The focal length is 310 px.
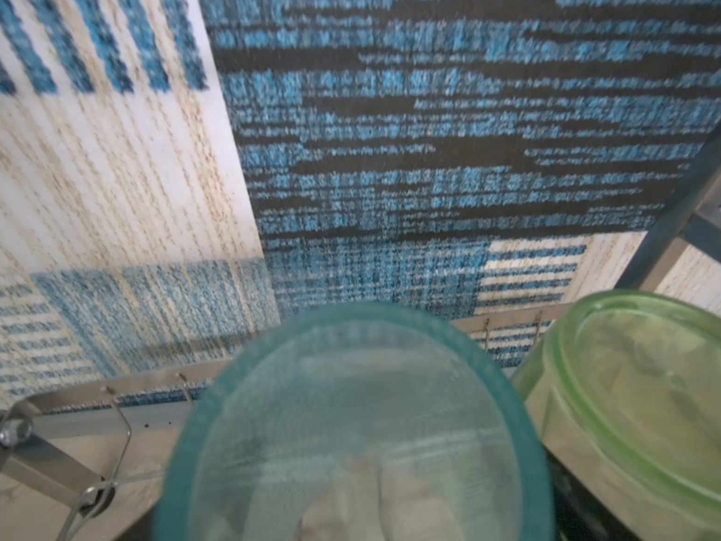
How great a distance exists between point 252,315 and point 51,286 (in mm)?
110

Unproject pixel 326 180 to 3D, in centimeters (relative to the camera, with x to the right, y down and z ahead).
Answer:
(-1.7, -4.4, 16.5)

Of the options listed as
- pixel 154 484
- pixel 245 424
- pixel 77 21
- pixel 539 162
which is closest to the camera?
pixel 245 424

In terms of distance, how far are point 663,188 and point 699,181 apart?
21 millimetres

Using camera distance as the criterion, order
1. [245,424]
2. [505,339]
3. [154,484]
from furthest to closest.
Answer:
[505,339]
[154,484]
[245,424]

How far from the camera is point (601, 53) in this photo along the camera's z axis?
136mm

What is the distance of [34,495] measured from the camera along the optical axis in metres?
0.198

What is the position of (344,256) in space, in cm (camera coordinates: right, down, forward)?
(-0.9, -0.8, 19.5)

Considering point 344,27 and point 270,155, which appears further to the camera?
point 270,155

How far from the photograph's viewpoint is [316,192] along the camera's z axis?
0.169 m

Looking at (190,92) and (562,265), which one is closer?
(190,92)

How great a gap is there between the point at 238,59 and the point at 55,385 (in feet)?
0.834

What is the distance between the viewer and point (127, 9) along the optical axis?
0.397 ft

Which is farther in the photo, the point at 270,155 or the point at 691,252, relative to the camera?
the point at 691,252

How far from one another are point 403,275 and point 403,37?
122mm

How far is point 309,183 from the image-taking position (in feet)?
0.544

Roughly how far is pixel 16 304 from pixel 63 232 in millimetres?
65

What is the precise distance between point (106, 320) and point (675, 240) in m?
0.378

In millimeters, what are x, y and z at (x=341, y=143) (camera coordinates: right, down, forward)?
(-9, -58, 154)

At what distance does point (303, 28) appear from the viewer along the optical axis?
0.126 m

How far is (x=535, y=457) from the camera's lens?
69 mm

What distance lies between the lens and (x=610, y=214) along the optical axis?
0.188 metres

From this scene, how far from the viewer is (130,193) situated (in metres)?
0.163
